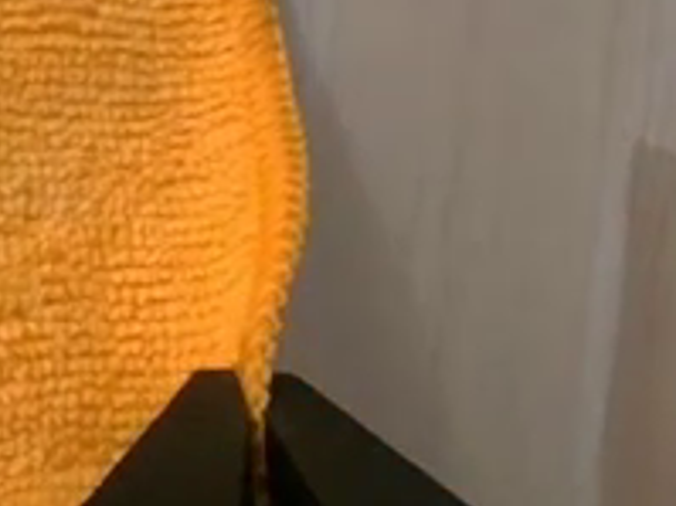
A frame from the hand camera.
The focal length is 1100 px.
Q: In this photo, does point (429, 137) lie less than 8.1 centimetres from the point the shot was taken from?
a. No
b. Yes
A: a.
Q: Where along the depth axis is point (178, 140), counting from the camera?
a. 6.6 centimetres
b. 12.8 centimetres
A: b.
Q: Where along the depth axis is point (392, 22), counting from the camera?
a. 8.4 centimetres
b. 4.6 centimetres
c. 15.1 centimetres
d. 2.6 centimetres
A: c.
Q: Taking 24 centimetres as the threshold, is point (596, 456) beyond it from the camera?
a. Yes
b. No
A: b.
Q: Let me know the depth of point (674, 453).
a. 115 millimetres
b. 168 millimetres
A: b.
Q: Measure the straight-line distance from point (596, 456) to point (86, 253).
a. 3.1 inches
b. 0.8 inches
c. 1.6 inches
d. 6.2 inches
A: a.
